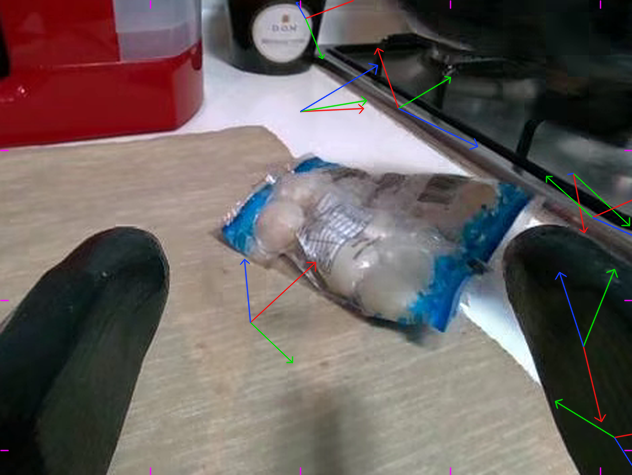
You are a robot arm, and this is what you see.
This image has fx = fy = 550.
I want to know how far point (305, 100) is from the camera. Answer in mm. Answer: 465 mm, roughly.
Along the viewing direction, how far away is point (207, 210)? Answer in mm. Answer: About 294 mm from the camera.
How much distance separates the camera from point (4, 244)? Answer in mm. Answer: About 256 mm from the camera.
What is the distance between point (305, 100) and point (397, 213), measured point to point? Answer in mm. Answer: Around 234 mm, point to point.
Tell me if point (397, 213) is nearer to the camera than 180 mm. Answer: no
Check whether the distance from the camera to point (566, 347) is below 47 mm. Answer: no
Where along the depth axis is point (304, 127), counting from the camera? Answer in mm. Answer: 416 mm or so.
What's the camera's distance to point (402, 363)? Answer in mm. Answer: 206 mm.
